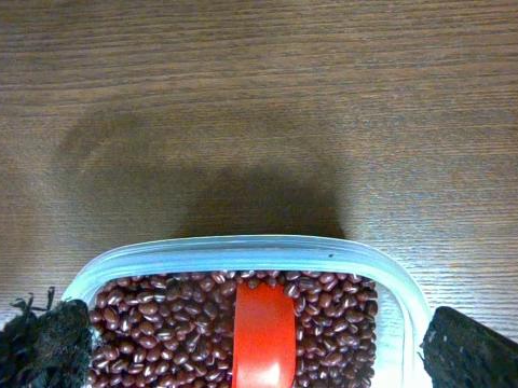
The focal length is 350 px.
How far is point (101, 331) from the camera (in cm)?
15.8
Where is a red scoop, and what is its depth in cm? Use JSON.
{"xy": [264, 314], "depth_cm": 16.3}
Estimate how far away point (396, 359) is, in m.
0.22
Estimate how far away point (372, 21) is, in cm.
18.7
